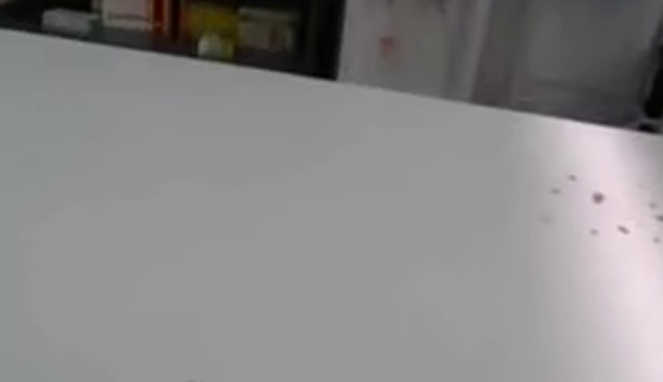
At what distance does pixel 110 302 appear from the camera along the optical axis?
0.339 metres

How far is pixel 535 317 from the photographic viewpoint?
0.370 meters

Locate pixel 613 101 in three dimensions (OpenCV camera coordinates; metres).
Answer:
(0.728, -0.228, 1.890)

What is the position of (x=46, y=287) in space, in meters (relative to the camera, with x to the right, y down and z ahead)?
(-0.141, 0.047, 0.344)

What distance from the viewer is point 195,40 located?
1.859 meters

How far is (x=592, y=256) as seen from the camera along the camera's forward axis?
432 mm

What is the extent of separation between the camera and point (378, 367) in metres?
0.320

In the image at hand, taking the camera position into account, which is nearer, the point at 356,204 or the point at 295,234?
the point at 295,234

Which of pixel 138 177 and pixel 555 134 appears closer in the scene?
pixel 138 177

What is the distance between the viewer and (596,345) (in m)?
0.355

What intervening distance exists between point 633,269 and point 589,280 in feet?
0.114

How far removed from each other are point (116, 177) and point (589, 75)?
65.30 inches

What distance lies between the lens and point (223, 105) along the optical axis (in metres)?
0.577

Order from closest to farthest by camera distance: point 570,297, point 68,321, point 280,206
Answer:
point 68,321, point 570,297, point 280,206

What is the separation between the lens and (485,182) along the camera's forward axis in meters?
0.506

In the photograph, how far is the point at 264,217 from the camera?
430 millimetres

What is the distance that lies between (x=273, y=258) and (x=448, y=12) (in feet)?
4.149

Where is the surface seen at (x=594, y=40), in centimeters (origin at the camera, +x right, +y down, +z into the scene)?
(65.6, -37.4, 183.9)

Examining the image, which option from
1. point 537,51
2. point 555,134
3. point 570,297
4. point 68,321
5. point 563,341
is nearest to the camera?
point 68,321

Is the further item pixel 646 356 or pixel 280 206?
pixel 280 206

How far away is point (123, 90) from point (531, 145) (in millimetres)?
334

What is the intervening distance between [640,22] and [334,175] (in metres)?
1.568

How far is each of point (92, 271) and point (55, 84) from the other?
0.277 m
